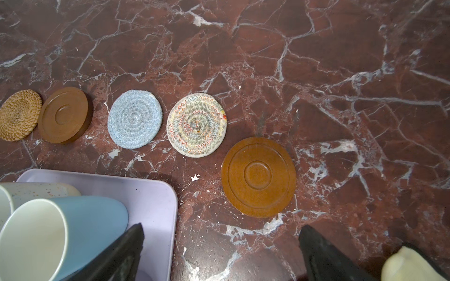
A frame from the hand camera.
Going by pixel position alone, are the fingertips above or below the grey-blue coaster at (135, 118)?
below
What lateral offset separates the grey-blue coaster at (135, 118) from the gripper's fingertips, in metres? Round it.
0.15 metres left
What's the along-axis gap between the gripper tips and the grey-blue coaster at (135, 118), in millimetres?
216 millimetres
